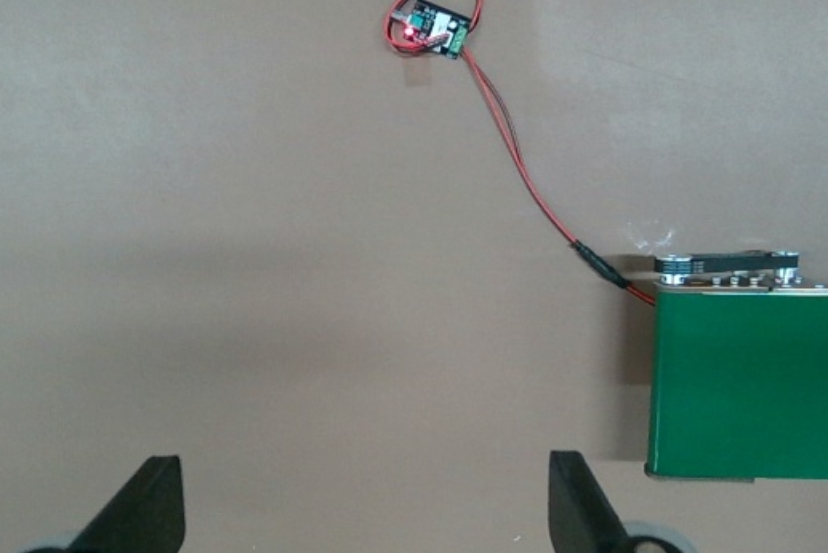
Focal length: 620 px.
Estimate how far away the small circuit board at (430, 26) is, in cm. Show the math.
True span ≈ 4.8 cm
Endpoints: (409, 18), (463, 40)
Span in the image = sqrt((463 - 409)^2 + (40 - 18)^2) = 58 px
Depth = focal length * true span / span in the image = 620 * 4.8 / 58 = 51.3 cm
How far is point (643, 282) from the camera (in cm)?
54.2
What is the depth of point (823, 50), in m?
0.51
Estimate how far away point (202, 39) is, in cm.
53.5
